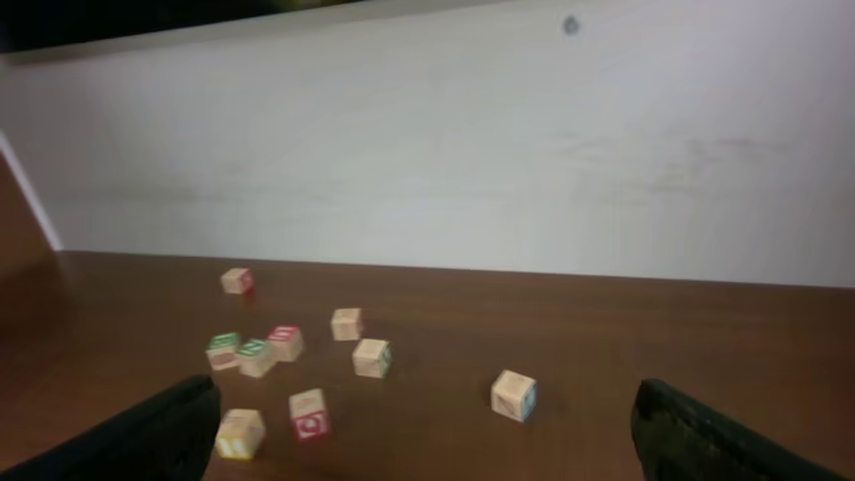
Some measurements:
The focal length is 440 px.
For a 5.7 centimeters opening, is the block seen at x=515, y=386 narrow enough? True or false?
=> true
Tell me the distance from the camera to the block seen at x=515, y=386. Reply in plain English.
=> Close to 40 centimeters.
